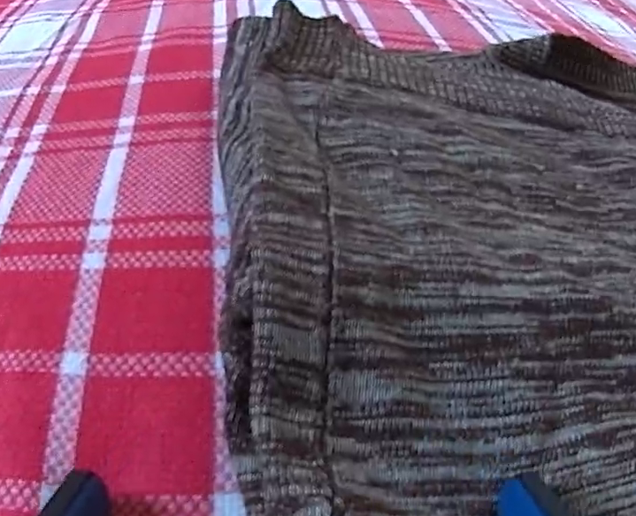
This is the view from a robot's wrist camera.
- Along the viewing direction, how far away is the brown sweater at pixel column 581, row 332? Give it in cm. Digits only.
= 13.4
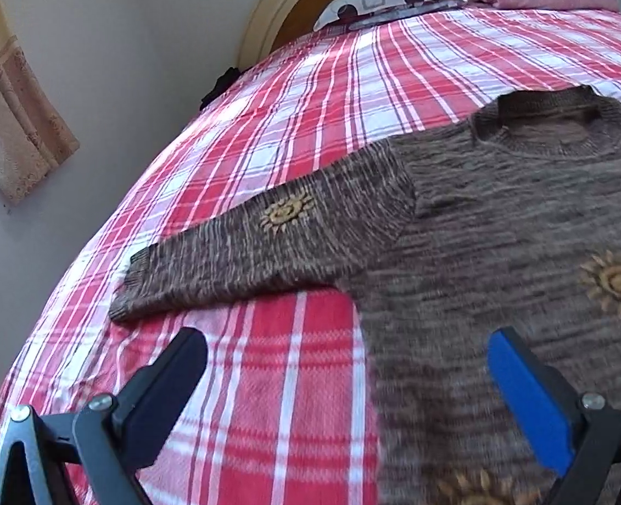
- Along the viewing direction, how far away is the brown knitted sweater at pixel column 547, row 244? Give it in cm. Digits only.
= 17.5
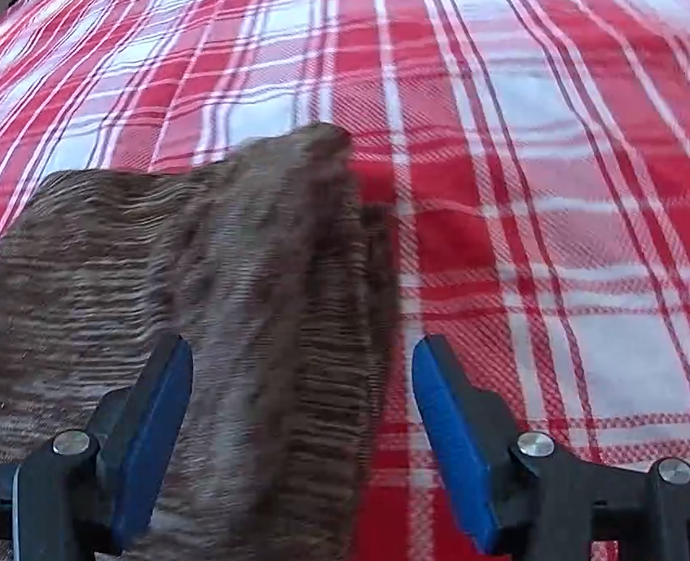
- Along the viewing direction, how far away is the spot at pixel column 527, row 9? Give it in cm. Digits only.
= 31.5
